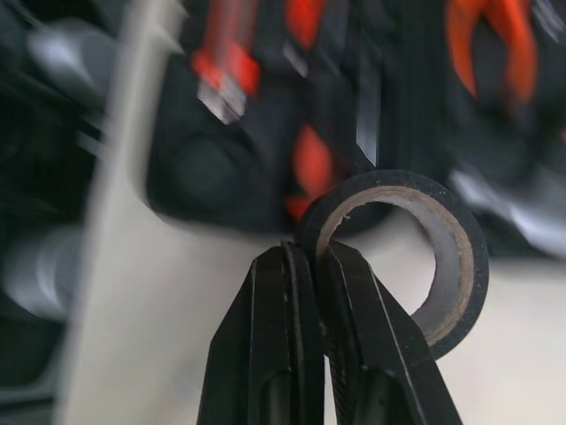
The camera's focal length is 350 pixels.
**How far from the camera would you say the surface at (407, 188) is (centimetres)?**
8.9 centimetres

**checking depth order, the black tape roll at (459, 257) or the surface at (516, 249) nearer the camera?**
The black tape roll at (459, 257)

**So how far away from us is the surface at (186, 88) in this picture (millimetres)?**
191 millimetres

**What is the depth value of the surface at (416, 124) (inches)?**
6.9 inches

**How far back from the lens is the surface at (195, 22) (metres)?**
0.206 metres

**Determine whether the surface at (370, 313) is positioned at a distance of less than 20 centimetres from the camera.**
Yes

